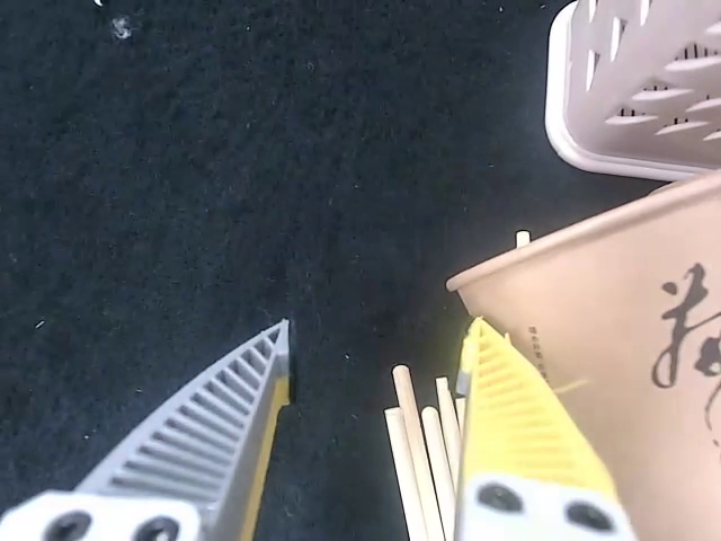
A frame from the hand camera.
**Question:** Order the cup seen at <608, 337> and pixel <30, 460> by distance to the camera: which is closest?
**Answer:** the cup seen at <608, 337>

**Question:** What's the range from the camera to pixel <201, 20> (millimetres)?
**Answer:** roughly 201 millimetres

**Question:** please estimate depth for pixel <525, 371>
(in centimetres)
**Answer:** roughly 10.9 centimetres

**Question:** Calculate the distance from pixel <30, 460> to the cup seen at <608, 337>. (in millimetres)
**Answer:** roughly 174 millimetres

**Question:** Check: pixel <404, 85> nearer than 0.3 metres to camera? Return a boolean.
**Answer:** true

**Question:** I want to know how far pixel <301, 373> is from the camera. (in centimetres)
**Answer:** roughly 17.2 centimetres

